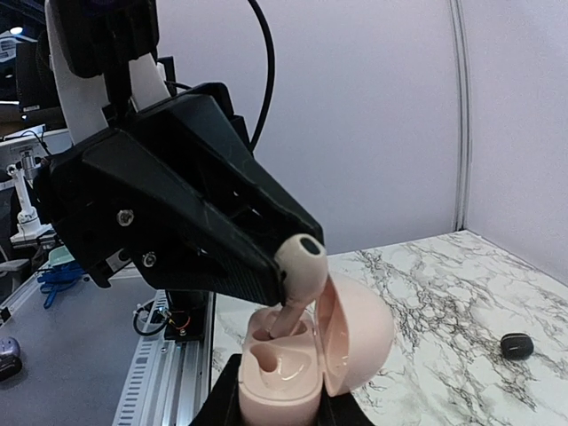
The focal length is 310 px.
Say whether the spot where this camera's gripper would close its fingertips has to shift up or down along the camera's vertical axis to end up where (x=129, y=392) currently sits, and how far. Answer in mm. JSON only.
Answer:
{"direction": "down", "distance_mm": 202}

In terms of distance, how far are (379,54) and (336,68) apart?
129mm

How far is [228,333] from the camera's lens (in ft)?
1.558

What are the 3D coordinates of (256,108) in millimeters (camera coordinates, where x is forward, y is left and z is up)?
(676, 44, 235)

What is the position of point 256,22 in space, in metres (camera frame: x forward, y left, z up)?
(0.621, 0.045, 0.439)

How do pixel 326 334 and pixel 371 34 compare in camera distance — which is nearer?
pixel 326 334

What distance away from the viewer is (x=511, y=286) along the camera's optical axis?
480 millimetres

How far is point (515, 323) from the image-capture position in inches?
14.96

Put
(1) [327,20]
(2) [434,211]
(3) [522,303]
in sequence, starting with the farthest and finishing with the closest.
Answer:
(2) [434,211] > (1) [327,20] > (3) [522,303]

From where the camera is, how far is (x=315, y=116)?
704 mm

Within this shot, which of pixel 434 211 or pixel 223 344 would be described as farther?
pixel 434 211

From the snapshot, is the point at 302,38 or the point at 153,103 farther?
the point at 302,38

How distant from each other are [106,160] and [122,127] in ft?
0.090

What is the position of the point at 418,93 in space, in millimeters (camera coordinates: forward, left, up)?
(724, -384, 317)

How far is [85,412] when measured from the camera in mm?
296

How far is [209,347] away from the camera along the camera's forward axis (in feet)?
1.446

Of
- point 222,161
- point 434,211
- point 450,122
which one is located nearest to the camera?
point 222,161

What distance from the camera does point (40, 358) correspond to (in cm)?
38.1

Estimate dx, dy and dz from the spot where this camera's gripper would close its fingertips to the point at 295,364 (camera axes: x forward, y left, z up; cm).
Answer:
(-2.2, -0.4, 1.3)

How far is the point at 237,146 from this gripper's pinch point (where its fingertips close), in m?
0.074

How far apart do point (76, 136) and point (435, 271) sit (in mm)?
665

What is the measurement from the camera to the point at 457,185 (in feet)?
2.671

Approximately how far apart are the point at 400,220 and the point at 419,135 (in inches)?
9.57

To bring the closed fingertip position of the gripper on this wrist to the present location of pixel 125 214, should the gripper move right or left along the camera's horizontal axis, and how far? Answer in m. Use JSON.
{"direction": "left", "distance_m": 0.056}

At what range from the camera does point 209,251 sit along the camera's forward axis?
79 mm

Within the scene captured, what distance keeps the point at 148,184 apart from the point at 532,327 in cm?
57.3

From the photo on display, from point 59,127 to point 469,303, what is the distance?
109.4 cm
